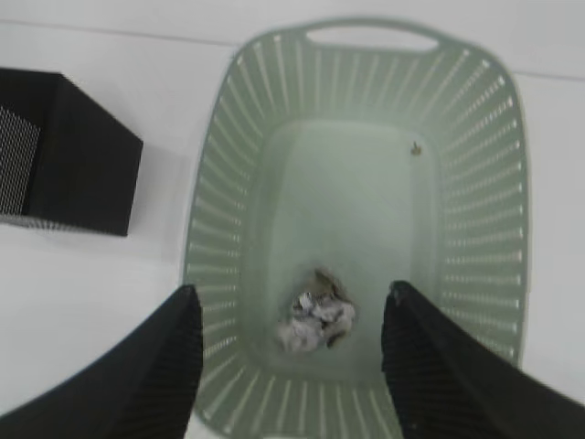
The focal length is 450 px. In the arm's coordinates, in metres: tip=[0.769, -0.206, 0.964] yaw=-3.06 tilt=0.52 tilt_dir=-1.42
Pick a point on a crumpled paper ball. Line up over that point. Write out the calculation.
Crumpled paper ball: pixel (315, 320)
Where the gripper would land: (295, 265)
Gap right in the image ~ 0.012 m
Gap up in the image ~ -0.033 m
Image right, in the arm's axes = (cos(yaw), sin(yaw)) = (cos(-3.06), sin(-3.06)) = (-0.997, -0.082)
Image up, in the arm's axes = (-sin(yaw), cos(yaw)) = (0.082, -0.997)
Move = gap right * image right + gap up * image up = 0.012 * (-0.997, -0.082) + (-0.033) * (0.082, -0.997) = (-0.015, 0.032) m
Target = tip + move = (0.769, -0.206) + (-0.015, 0.032) = (0.754, -0.174) m
Distance to move = sqrt((-0.015)**2 + 0.032**2) = 0.035 m
Lined up before the move (within 0.02 m)? 0.035 >= 0.02, so no
